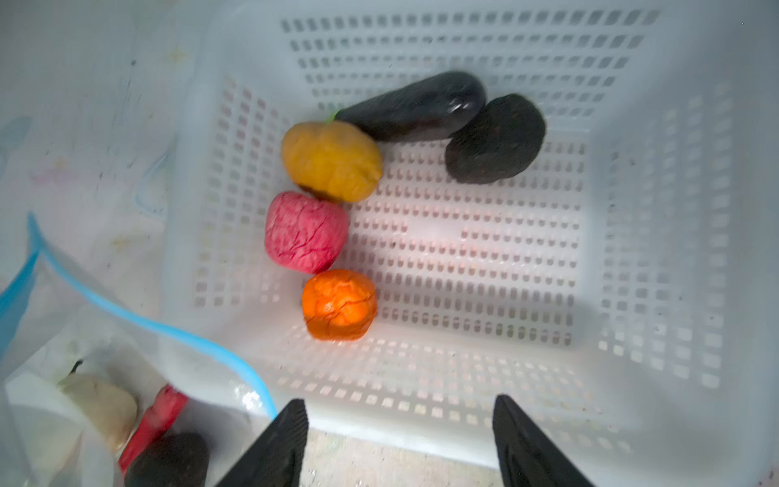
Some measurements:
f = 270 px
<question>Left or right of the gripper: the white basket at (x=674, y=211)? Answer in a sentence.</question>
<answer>Relative to my fingers, the white basket at (x=674, y=211) is on my right.</answer>
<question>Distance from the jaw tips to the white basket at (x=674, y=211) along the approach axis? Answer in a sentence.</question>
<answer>In the gripper's forward direction, the gap from the tips to the white basket at (x=674, y=211) measures 109 millimeters.</answer>
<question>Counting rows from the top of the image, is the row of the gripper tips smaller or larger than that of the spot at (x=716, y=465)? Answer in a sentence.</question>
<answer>The row number is smaller for the gripper tips.</answer>
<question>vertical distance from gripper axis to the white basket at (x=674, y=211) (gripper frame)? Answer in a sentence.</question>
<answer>To line the gripper up with the white basket at (x=674, y=211) in its own frame, it must move 31 millimeters up.</answer>
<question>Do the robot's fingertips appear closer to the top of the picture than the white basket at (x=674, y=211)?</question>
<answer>No.</answer>
